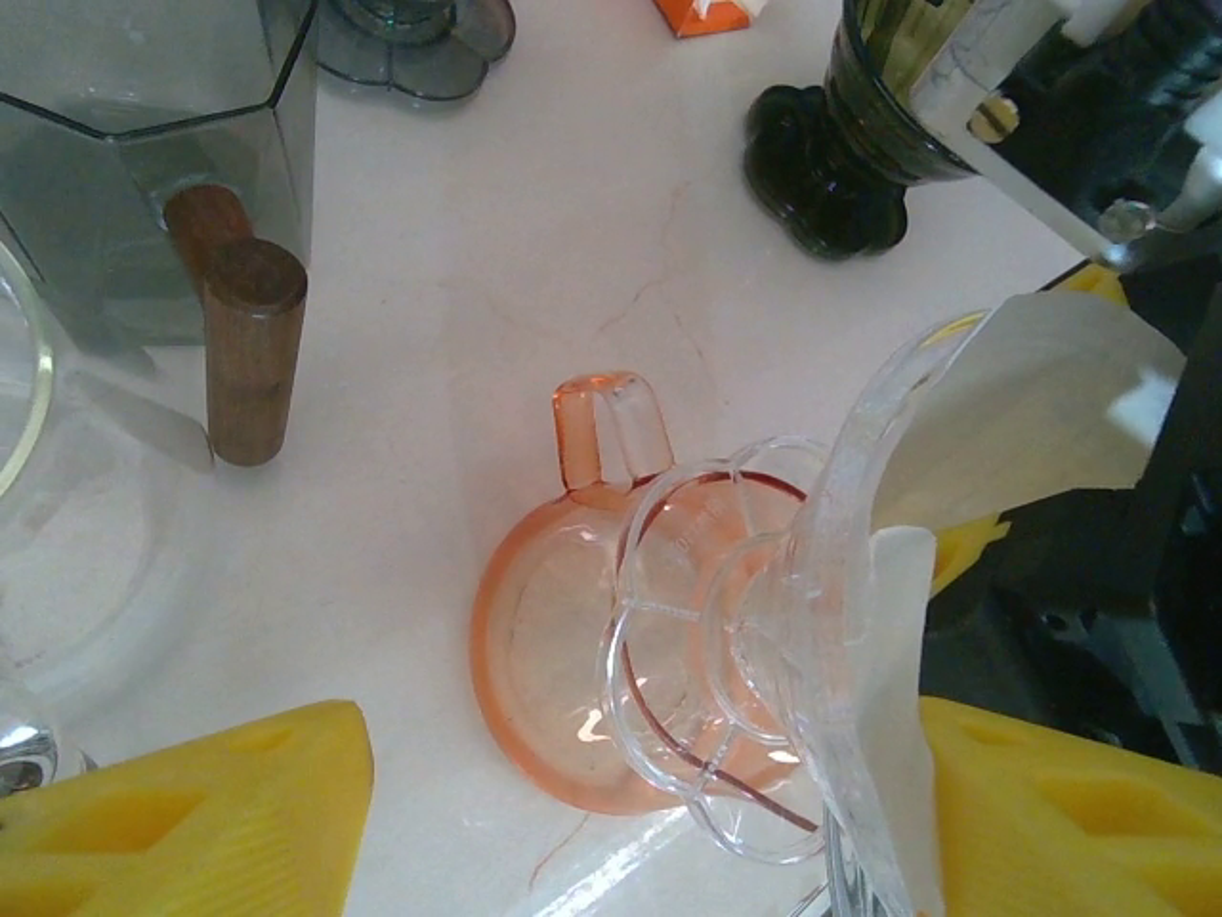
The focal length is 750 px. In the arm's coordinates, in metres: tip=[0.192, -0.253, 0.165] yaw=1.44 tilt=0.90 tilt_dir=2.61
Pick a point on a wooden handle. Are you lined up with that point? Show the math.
Wooden handle: pixel (251, 344)
Spot straight below the gripper: (403, 737)
Offset right in the image ≈ -0.053 m
Offset up in the image ≈ 0.077 m
Image right, in the arm's axes = (cos(yaw), sin(yaw)) = (cos(1.44), sin(1.44)) = (0.130, 0.991)
Image up, in the arm's axes = (-sin(yaw), cos(yaw)) = (-0.991, 0.130)
Move = offset right · image right + offset up · image up = -0.053 · (0.130, 0.991) + 0.077 · (-0.991, 0.130) = (-0.083, -0.043) m
New position = tip + move = (0.192, -0.253) + (-0.083, -0.043) = (0.109, -0.296) m
Distance to move = √((-0.083)² + (-0.043)²) = 0.093 m
Lined up (within 0.02 m)? 0.093 ≥ 0.02, so no
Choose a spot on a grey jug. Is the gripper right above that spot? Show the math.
Grey jug: pixel (174, 172)
Spot straight below the gripper: (403, 737)
Offset right in the image ≈ -0.073 m
Offset up in the image ≈ 0.110 m
Image right, in the arm's axes = (cos(yaw), sin(yaw)) = (cos(1.44), sin(1.44)) = (0.130, 0.991)
Image up, in the arm's axes = (-sin(yaw), cos(yaw)) = (-0.991, 0.130)
Move = offset right · image right + offset up · image up = -0.073 · (0.130, 0.991) + 0.110 · (-0.991, 0.130) = (-0.118, -0.058) m
New position = tip + move = (0.192, -0.253) + (-0.118, -0.058) = (0.074, -0.311) m
Distance to move = √((-0.118)² + (-0.058)²) = 0.131 m
Lined up (within 0.02 m)? 0.131 ≥ 0.02, so no
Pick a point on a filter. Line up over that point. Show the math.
Filter: pixel (1012, 402)
Spot straight below the gripper: (403, 737)
Offset right in the image ≈ 0.057 m
Offset up in the image ≈ 0.048 m
Image right, in the arm's axes = (cos(yaw), sin(yaw)) = (cos(1.44), sin(1.44)) = (0.130, 0.991)
Image up, in the arm's axes = (-sin(yaw), cos(yaw)) = (-0.991, 0.130)
Move = offset right · image right + offset up · image up = 0.057 · (0.130, 0.991) + 0.048 · (-0.991, 0.130) = (-0.040, 0.063) m
New position = tip + move = (0.192, -0.253) + (-0.040, 0.063) = (0.152, -0.190) m
Distance to move = √((-0.040)² + 0.063²) = 0.075 m
Lined up already (within 0.02 m)? 0.075 ≥ 0.02, so no
